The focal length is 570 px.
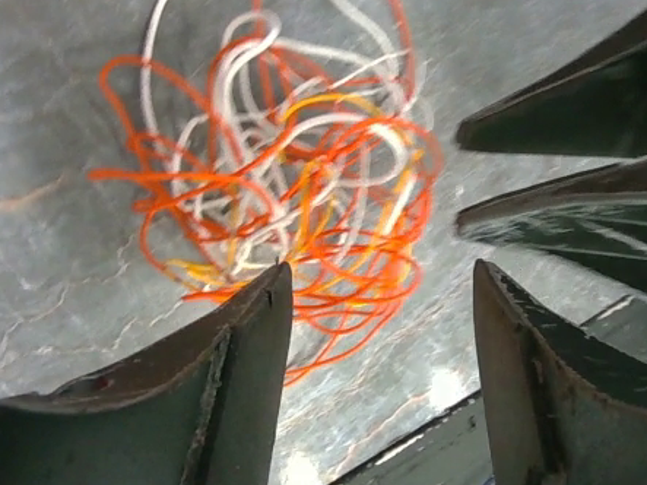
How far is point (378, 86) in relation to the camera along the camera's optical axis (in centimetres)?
27.9

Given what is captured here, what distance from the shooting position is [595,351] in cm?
8.6

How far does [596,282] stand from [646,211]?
0.830 feet

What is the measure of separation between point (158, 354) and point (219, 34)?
0.181 meters

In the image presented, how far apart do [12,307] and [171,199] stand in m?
0.067

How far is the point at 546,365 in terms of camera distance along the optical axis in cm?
8.0

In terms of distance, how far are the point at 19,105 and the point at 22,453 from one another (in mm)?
195

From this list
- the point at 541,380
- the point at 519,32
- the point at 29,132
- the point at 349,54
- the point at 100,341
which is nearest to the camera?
the point at 541,380

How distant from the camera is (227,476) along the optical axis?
0.298 ft

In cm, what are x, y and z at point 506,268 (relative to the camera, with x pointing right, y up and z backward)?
(11.2, -1.6, -34.3)

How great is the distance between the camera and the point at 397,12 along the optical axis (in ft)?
0.911

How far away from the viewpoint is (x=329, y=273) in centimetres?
27.6

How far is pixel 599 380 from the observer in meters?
0.072

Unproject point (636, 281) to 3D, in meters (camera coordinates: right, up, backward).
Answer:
(0.105, -0.013, -0.183)

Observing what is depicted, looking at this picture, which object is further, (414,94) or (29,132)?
(414,94)

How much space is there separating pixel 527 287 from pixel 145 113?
248 mm

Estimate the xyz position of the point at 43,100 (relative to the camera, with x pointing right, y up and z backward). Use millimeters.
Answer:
(-100, 52, -214)

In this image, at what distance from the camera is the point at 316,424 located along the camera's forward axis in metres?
0.294

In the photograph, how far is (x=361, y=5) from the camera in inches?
10.54

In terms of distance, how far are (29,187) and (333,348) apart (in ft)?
0.497

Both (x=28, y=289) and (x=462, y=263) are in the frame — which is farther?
(x=462, y=263)

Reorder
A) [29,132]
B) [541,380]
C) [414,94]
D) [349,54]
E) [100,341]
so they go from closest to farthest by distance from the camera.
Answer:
[541,380], [29,132], [100,341], [349,54], [414,94]

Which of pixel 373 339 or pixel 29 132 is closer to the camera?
pixel 29 132
